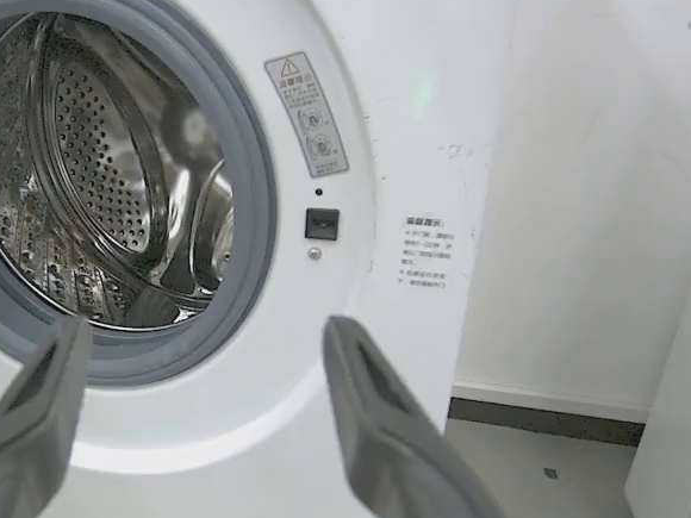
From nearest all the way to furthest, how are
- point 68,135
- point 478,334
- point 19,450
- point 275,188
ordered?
1. point 19,450
2. point 275,188
3. point 68,135
4. point 478,334

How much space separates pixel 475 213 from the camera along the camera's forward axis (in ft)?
1.26

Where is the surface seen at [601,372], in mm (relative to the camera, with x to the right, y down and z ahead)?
(369, 170, 969)

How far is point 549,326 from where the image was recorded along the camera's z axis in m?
0.95

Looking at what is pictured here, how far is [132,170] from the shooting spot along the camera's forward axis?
800mm

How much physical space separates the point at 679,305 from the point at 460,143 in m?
0.68

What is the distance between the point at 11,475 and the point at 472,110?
13.17 inches

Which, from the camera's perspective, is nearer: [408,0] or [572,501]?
[408,0]

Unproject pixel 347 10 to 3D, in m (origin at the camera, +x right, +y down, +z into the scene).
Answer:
(-0.001, -0.140, 0.350)

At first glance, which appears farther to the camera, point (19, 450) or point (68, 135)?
point (68, 135)

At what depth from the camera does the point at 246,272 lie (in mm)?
428

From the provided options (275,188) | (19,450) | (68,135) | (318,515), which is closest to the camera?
(19,450)

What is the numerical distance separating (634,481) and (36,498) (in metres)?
0.91

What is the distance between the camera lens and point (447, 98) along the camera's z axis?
362 mm

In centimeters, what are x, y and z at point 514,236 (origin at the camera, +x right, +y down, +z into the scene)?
(23.0, -3.0, 91.4)

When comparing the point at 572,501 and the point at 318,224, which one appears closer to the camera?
the point at 318,224

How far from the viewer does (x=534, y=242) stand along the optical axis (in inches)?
36.03

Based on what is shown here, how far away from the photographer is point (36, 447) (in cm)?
7.2

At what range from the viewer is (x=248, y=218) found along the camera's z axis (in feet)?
1.35

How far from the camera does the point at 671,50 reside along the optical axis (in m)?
0.82

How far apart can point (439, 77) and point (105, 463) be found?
417mm

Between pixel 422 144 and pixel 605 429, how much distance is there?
79.4cm

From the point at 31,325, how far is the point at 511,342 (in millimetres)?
713
